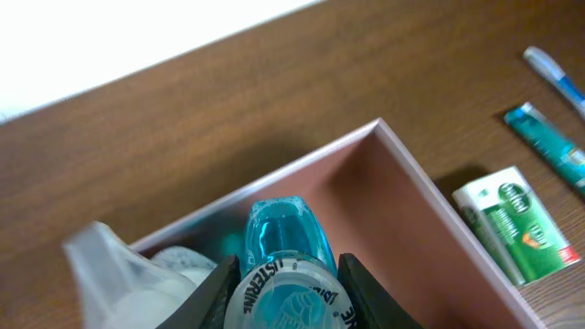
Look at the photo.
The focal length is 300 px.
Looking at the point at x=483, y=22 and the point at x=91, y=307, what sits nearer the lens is the point at x=91, y=307.
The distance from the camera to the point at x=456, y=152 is 30 cm.
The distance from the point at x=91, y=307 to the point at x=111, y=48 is 29 cm.
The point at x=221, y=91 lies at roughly 33 cm from the camera.
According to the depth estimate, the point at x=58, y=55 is 28 cm from the camera.
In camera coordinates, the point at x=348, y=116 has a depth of 32 cm.
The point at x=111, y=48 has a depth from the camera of 30 cm.
